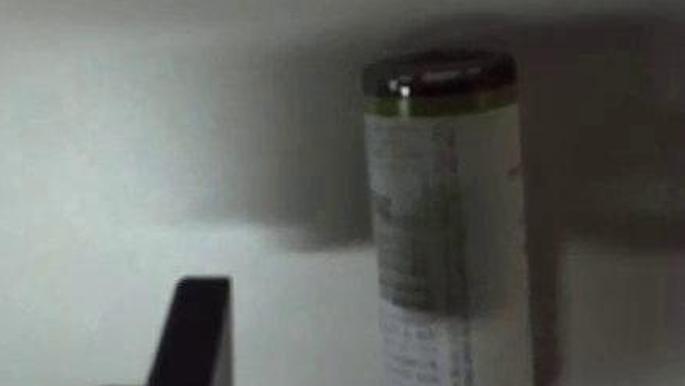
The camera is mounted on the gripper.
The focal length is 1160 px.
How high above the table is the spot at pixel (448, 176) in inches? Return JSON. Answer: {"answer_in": 0.9}
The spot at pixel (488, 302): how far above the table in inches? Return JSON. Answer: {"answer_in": 0.8}
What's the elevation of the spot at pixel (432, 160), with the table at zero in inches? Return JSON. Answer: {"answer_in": 0.9}
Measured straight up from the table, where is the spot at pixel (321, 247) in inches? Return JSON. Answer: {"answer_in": 0.0}
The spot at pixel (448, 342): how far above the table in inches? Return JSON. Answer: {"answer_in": 0.8}
